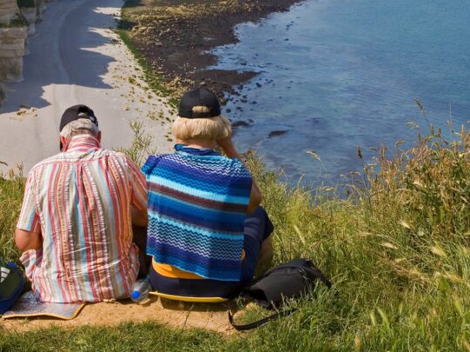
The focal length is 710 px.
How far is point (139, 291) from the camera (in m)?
5.711
